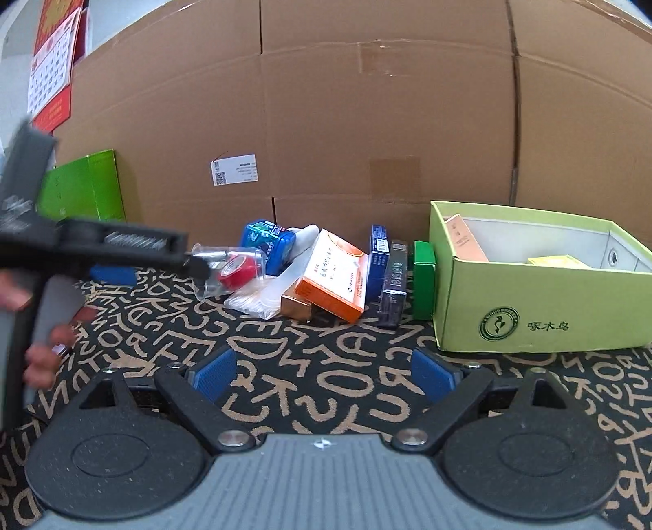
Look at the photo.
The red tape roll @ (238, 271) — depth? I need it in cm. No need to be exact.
Around 33 centimeters.
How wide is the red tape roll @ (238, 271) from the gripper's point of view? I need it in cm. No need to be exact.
Maybe 5 centimeters.
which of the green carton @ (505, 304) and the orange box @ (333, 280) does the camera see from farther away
the orange box
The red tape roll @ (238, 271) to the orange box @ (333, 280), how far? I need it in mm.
~109 millimeters
